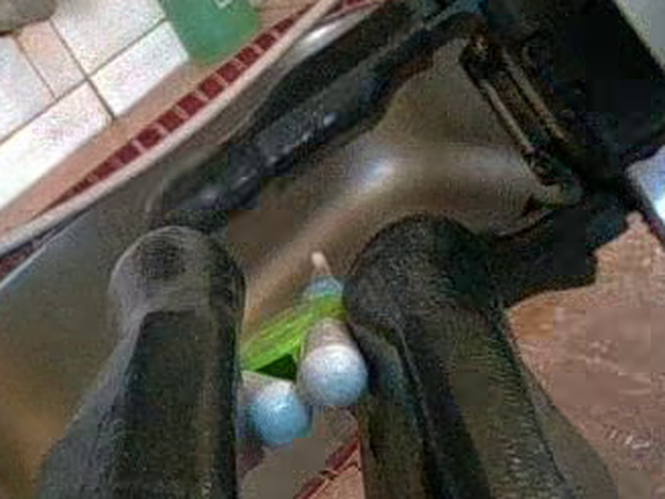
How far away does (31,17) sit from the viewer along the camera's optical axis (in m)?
0.498

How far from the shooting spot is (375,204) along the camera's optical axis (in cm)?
63.4

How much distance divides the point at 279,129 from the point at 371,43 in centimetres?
2.5

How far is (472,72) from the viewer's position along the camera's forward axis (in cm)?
17.7

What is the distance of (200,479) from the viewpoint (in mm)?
62

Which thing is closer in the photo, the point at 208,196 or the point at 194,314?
the point at 194,314

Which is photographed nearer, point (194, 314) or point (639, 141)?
point (194, 314)

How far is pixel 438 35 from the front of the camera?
0.165 metres

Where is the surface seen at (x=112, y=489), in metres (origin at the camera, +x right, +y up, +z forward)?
(-0.017, -0.018, 0.060)

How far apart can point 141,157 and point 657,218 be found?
42.1 centimetres

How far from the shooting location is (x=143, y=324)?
0.081 m

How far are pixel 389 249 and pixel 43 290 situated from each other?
1.457 ft

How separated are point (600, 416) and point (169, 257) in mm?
145

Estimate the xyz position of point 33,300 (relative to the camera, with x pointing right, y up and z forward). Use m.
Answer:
(-0.188, -0.032, 0.494)

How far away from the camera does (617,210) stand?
0.165m

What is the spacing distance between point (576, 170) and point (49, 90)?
495mm

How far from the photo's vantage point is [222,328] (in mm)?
83

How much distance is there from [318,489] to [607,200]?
0.385ft

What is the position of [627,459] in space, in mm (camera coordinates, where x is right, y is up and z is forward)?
(67, -49, 199)

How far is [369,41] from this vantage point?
0.168 meters
